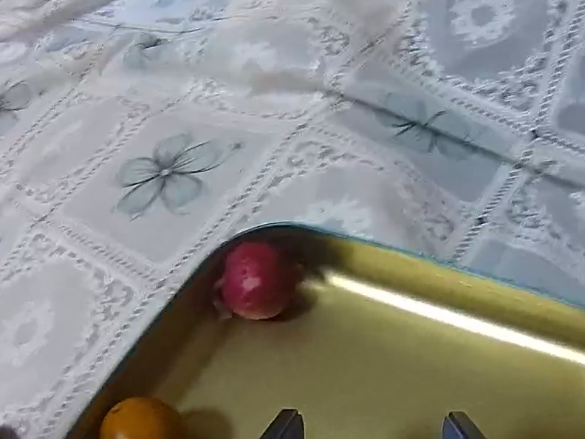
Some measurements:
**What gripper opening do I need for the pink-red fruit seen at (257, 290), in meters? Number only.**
0.034

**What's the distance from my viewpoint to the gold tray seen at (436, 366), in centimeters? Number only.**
23.7

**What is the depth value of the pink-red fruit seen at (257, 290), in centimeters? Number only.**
24.2

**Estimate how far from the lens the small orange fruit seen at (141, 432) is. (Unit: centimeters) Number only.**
20.0

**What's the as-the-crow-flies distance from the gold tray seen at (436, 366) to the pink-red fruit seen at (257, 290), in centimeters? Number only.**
8.6

